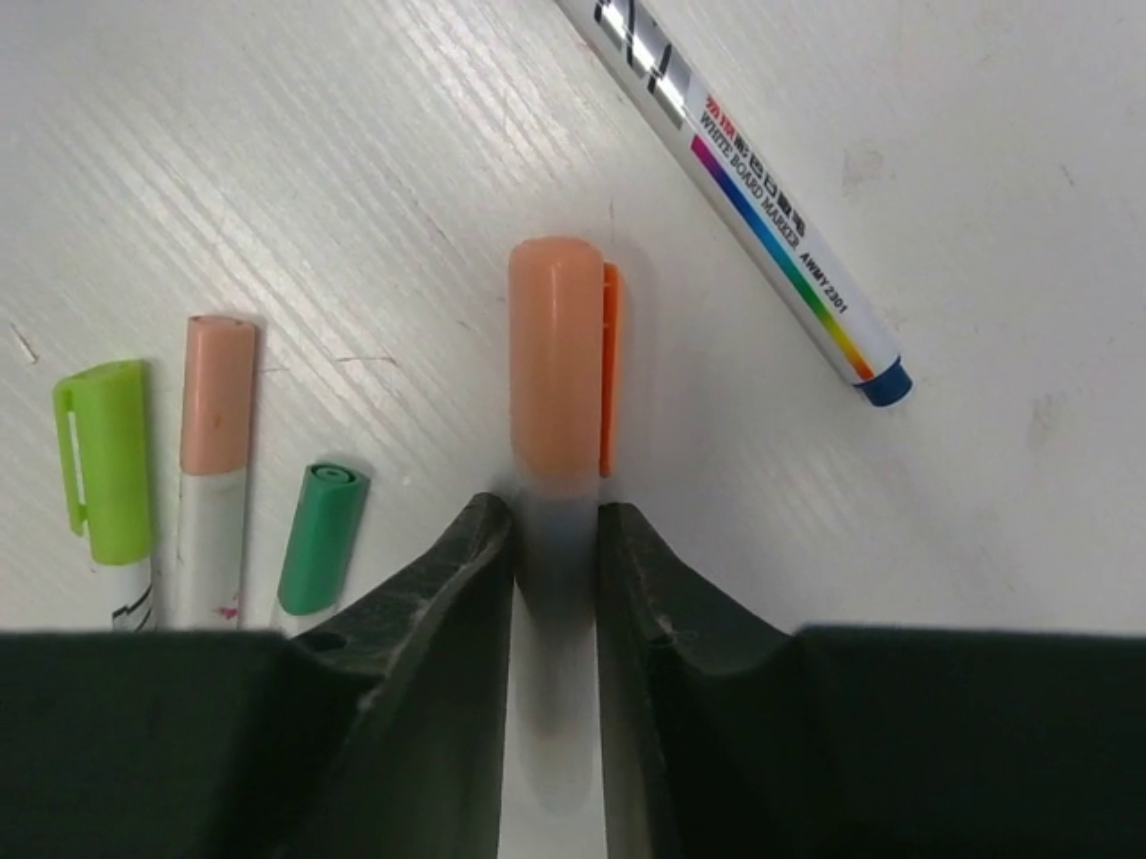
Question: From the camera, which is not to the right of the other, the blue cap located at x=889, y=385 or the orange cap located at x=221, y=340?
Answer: the orange cap

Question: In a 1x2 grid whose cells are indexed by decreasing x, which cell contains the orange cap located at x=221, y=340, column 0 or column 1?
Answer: column 1

